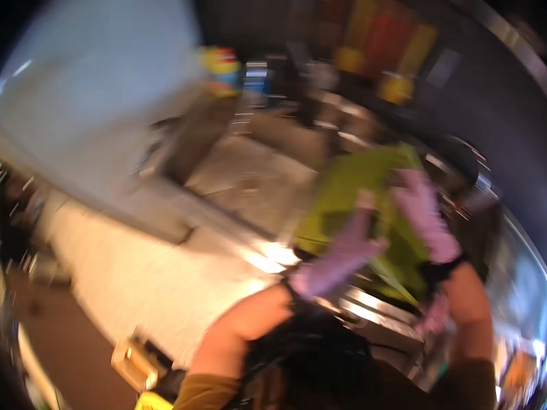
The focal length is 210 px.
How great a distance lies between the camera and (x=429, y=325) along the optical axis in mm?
445

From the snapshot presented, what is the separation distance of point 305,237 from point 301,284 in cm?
23.8

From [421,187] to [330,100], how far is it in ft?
1.401

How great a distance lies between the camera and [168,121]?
0.734 m

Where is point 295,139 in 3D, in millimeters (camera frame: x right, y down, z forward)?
(85, -253, 789)

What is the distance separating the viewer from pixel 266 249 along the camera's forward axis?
56.1cm

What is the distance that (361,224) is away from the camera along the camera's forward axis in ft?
1.214

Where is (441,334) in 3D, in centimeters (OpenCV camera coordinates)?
(55.1, 43.3, 42.7)

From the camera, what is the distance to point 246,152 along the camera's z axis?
0.931 meters

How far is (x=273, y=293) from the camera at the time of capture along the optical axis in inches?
12.18

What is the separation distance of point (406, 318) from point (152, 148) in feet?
3.494

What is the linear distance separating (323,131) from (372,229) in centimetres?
46.7

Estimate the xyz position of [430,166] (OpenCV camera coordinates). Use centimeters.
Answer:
(59.1, -15.1, 62.9)

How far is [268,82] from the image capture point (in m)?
0.651

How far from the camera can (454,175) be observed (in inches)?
21.40

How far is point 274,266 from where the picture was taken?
1.835 feet
